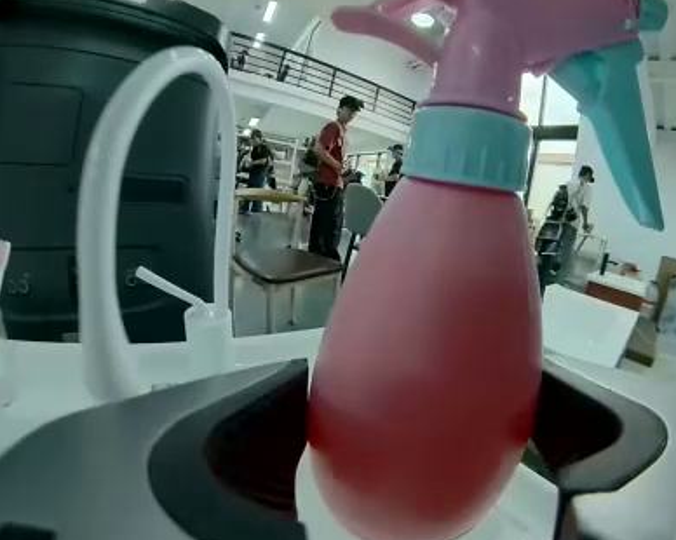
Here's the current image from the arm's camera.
| distance the spot at (534, 100) to the pink spray bottle at (434, 321) (cm) | 612 |
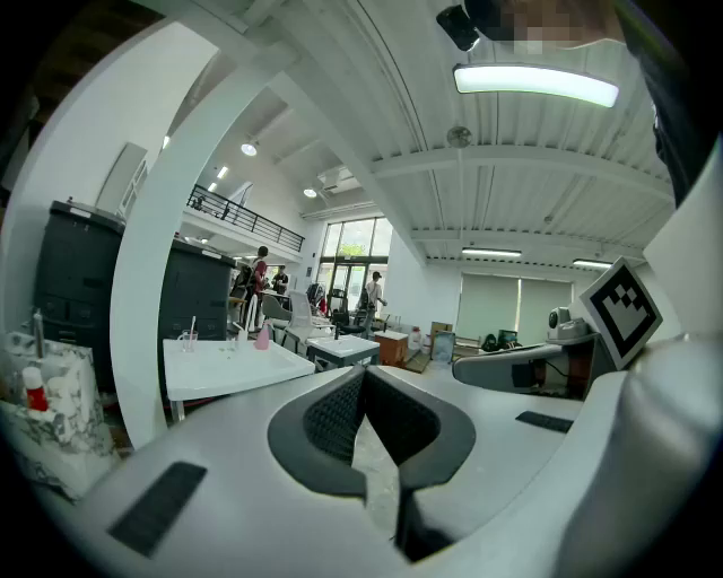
| distance the spot at (284, 236) to the spray bottle at (262, 335) (cm) | 691 |
